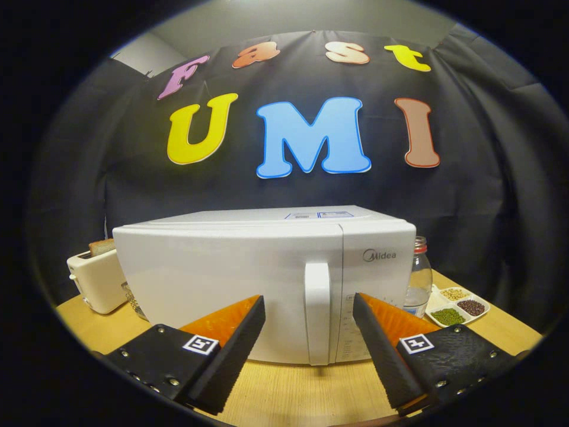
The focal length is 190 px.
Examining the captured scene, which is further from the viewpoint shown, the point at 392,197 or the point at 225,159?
the point at 225,159

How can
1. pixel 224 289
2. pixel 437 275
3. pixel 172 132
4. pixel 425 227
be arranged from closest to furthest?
1. pixel 224 289
2. pixel 437 275
3. pixel 425 227
4. pixel 172 132

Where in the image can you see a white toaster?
[99, 278]

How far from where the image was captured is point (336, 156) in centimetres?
52.4

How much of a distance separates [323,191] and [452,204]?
0.441 m

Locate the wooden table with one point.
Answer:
(294, 394)

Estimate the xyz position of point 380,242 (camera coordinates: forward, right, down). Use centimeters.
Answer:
(14.2, 7.7, 2.7)

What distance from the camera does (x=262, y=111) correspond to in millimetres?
562

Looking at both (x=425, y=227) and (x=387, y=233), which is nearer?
(x=387, y=233)

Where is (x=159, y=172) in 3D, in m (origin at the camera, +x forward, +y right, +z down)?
(0.637, -0.502, -0.188)

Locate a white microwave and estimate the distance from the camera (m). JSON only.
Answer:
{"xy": [235, 278], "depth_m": 0.162}

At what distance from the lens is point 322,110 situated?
52.1 centimetres

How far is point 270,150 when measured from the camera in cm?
56.3

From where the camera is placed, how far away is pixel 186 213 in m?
0.625

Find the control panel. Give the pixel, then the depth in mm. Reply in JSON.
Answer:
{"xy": [377, 278], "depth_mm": 146}

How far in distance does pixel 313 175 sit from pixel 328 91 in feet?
1.153

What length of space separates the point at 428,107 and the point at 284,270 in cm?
75.4

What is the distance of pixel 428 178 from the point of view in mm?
477

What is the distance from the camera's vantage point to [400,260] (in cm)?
14.2

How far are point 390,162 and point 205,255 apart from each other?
551 millimetres

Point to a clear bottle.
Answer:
(418, 278)

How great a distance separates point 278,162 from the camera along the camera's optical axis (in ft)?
1.840
